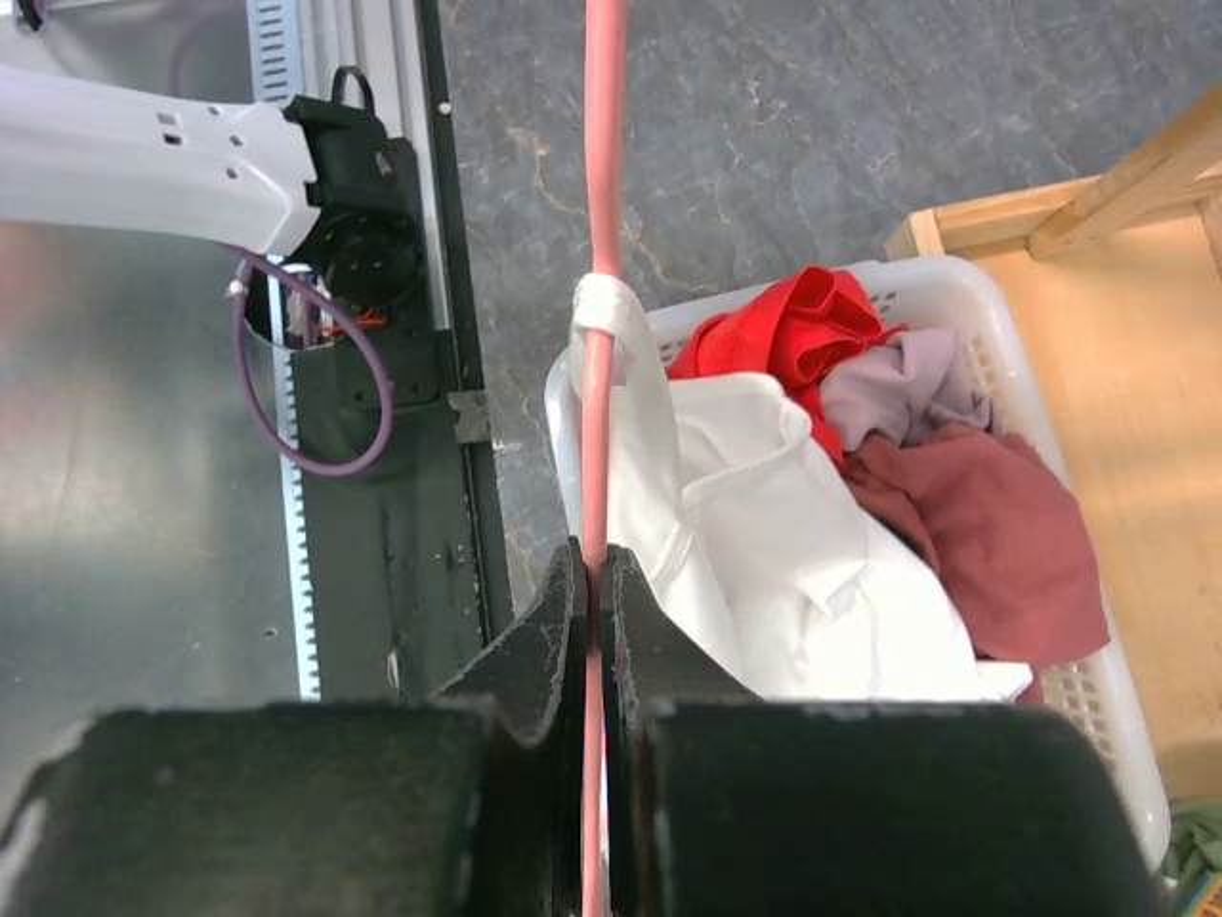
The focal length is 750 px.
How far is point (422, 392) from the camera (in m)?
0.516
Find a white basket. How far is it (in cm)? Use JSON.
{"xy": [923, 291], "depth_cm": 42.6}
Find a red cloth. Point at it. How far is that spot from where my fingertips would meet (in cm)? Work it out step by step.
Where the fingertips would meet: pixel (598, 564), depth ≈ 14.9 cm
Red cloth: pixel (969, 495), depth ≈ 38.1 cm
Ahead = object depth − fingertip depth = 38.1 − 14.9 = 23.2 cm
Right of the fingertips ≈ 18.7 cm
Down from the fingertips ≈ -0.2 cm
Distance = √(ahead² + right² + down²) = √(23.2² + 18.7² + (-0.2)²) = 29.8 cm
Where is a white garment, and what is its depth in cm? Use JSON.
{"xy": [791, 587], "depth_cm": 34.9}
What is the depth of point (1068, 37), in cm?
55.0
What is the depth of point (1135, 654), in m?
0.484
